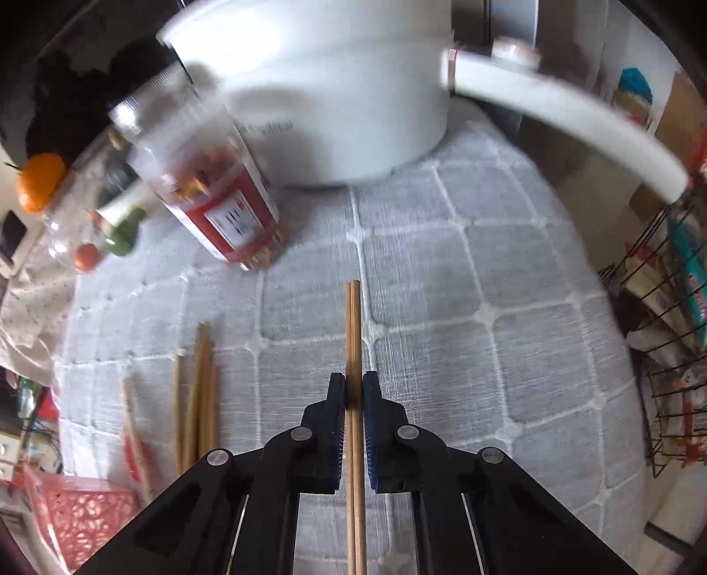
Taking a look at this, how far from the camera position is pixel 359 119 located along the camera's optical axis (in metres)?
0.141

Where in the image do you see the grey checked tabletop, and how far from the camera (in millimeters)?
(486,288), 155 millimeters

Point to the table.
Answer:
(486, 354)

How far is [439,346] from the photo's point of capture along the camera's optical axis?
14.8 cm

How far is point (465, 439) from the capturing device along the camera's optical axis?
12.7 cm

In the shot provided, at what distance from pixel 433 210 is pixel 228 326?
0.546 feet

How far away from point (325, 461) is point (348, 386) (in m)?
0.045

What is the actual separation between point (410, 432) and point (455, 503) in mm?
29

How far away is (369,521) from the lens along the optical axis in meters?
0.116

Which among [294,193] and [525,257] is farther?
[294,193]

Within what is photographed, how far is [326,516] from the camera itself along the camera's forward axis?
0.394ft

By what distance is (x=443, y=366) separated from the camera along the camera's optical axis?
14.3cm

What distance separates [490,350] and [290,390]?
0.118 m

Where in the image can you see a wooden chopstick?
(353, 327)

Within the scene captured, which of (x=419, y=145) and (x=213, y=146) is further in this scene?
(x=419, y=145)

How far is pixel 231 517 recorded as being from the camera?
47 millimetres

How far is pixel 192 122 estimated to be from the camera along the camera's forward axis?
0.282ft

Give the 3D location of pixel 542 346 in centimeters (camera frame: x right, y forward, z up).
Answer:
(11.3, 13.6, -2.1)

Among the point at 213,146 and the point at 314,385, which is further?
the point at 314,385

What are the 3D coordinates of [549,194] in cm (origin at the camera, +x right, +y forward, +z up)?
(16.7, 17.6, 10.0)
